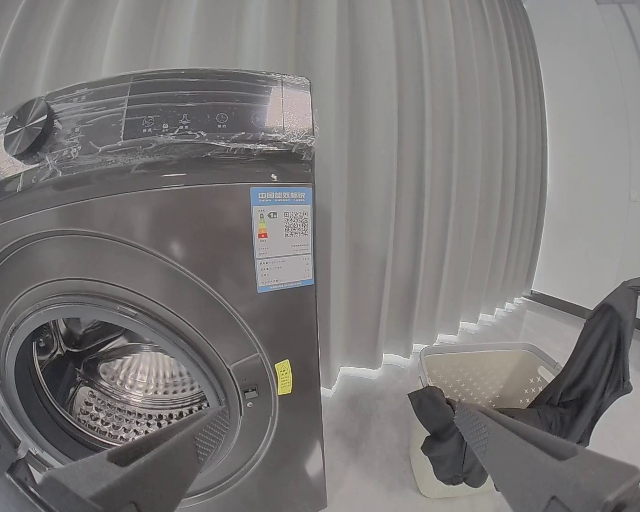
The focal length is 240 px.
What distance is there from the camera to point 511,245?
1344 millimetres

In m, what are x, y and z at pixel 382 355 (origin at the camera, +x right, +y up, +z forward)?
(0.266, -0.418, 0.946)

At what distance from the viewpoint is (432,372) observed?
0.554 meters

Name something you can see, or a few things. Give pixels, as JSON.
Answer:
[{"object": "ribbed metal drum", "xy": [109, 387]}]

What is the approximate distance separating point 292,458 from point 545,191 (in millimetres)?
2407

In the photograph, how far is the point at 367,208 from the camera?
83.1 cm

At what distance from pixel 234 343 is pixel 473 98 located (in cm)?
138.5

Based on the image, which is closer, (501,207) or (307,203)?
(307,203)

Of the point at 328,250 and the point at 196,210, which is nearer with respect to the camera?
the point at 196,210

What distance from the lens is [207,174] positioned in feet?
0.694

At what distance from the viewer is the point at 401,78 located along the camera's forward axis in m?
0.778

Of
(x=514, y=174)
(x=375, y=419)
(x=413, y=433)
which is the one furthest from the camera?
(x=514, y=174)

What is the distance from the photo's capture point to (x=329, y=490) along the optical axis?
17.78 inches

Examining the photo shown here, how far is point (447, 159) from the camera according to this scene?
0.935m

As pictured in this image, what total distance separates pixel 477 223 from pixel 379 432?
3.732 feet

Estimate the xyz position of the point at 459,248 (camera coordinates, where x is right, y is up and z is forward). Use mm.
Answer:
(692, 49, 1090)

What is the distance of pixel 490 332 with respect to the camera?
3.961ft

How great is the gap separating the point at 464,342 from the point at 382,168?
101.8 cm
